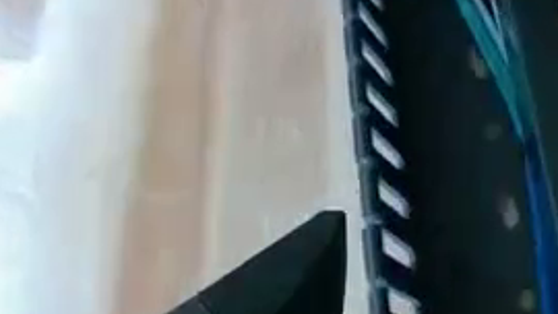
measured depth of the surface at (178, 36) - 27.4 cm.
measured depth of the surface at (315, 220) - 10.4 cm.
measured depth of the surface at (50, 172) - 26.8 cm.
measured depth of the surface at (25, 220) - 26.2 cm.
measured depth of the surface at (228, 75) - 25.5 cm.
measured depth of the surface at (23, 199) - 26.7 cm.
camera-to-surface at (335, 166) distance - 21.9 cm.
